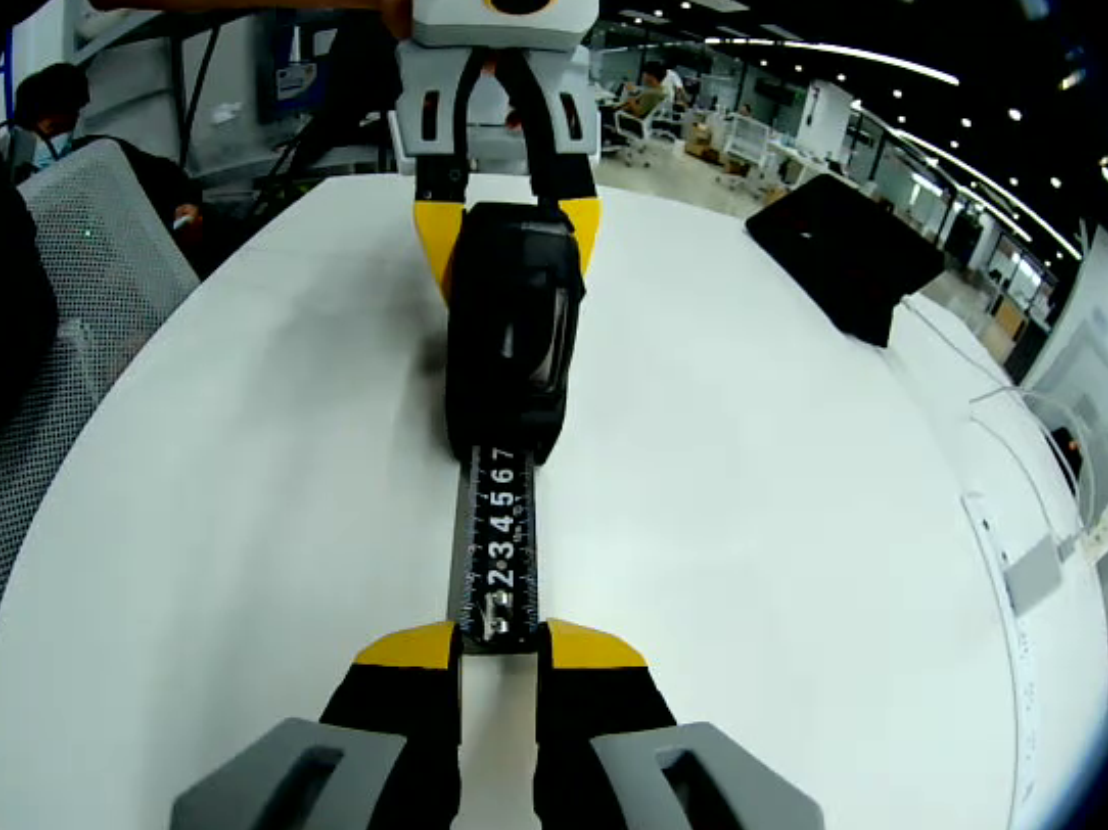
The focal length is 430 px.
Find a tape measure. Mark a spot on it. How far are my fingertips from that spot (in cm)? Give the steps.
Where the fingertips would meet: pixel (515, 604), depth ~ 12.5 cm
Tape measure: pixel (499, 569), depth ~ 13.1 cm
Forward = object depth - fingertip depth = 13.1 - 12.5 = 0.6 cm
Right of the fingertips ~ -0.5 cm
Down from the fingertips ~ -1.0 cm
Distance = sqrt(forward**2 + right**2 + down**2) = sqrt(0.6**2 + (-0.5)**2 + (-1.0)**2) = 1.3 cm
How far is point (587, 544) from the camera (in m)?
0.15
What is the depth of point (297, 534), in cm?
14.7
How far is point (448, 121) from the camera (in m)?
0.16
